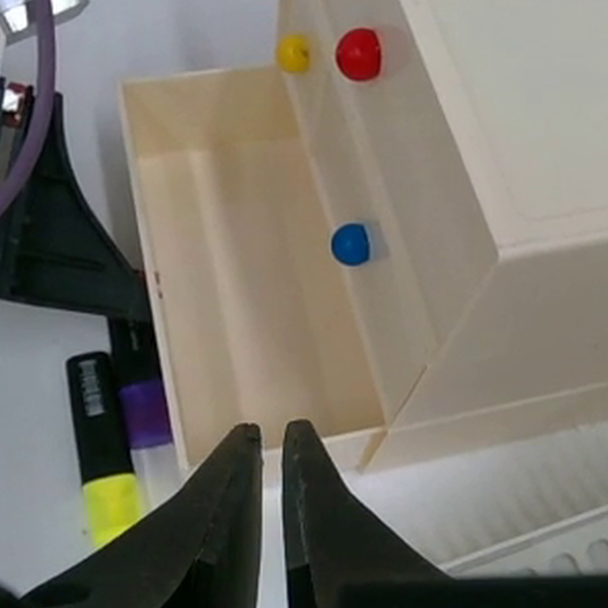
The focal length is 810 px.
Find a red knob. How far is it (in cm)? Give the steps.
Position in the image: (360, 45)
Endpoints: (358, 29), (358, 80)
Size in the image = 80 - 29 = 51 px
Actual size ~ 1.8 cm
Distance = focal length * actual size / size in the image = 810 * 1.8 / 51 = 28.6 cm
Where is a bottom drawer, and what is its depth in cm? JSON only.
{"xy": [255, 326], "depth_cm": 46.7}
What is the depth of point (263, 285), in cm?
47.8
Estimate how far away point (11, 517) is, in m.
0.410
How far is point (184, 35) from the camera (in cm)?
55.2
